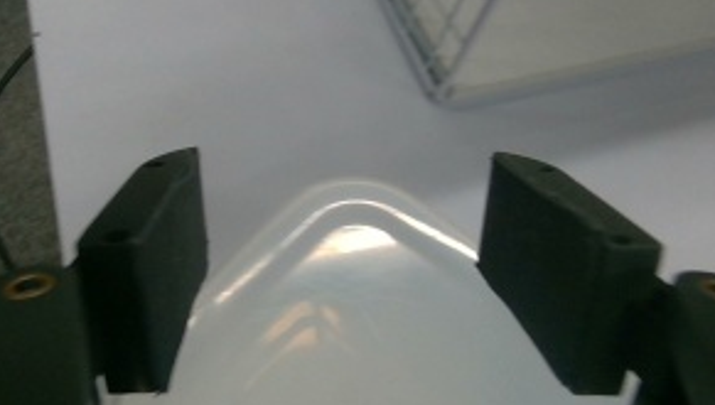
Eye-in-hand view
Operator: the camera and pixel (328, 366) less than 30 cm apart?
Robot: Yes.
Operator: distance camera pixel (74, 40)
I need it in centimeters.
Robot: 23.6 cm.
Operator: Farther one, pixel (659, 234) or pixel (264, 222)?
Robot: Pixel (659, 234).
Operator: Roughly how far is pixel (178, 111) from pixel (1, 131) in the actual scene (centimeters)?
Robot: 91.6 cm.
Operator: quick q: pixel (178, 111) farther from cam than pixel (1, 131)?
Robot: No.
